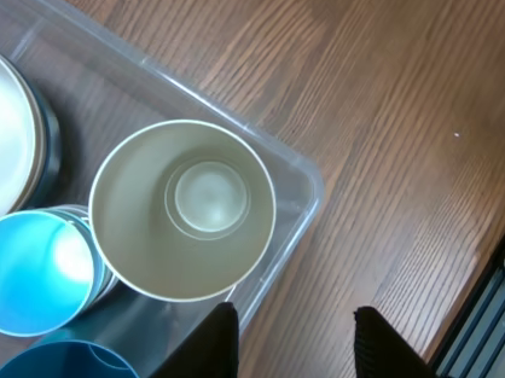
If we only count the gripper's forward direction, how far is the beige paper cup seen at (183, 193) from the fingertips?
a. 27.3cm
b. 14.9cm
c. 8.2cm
a
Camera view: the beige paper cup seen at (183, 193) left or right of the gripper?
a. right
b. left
b
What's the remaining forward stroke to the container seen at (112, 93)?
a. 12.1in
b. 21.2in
a
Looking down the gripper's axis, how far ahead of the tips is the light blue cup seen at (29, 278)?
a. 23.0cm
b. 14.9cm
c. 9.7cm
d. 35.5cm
b
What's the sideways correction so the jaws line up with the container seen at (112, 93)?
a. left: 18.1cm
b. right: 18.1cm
a
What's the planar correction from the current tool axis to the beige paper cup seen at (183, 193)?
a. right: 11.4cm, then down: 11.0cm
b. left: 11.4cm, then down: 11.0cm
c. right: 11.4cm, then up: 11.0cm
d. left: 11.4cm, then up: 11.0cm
b
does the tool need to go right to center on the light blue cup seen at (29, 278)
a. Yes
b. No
b
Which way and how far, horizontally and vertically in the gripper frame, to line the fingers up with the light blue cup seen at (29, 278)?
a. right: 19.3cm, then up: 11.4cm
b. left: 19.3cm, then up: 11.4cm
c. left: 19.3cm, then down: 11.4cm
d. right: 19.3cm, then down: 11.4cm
c
